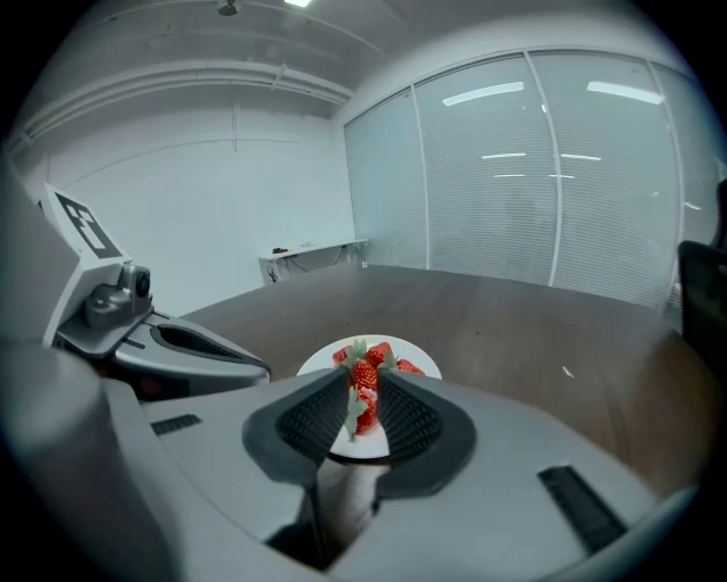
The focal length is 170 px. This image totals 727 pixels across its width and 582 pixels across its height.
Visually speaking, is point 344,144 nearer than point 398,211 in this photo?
No

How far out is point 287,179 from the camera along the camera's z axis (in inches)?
69.52

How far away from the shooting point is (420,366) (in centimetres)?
17.6

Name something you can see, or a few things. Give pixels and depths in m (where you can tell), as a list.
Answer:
- plate (312, 367)
- strawberry (368, 414): 0.124 m
- table (546, 341)

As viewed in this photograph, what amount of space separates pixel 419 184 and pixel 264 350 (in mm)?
1759

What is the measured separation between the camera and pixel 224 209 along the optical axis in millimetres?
1449

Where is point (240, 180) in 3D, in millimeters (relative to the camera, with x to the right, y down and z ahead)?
(-1373, -1178, 1466)

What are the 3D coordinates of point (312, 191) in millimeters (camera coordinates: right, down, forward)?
(-655, -1208, 1962)

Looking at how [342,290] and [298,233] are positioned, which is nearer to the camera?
[342,290]

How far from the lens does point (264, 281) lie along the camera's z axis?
1.86 m

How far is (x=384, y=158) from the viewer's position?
161.3cm

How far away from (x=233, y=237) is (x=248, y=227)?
0.629 feet

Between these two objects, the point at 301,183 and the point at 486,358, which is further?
the point at 301,183

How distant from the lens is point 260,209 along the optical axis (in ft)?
5.50

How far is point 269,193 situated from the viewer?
1691 millimetres

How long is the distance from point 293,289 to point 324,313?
21.9cm

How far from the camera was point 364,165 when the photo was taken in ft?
6.03

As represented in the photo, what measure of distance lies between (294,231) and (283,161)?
87.7 cm
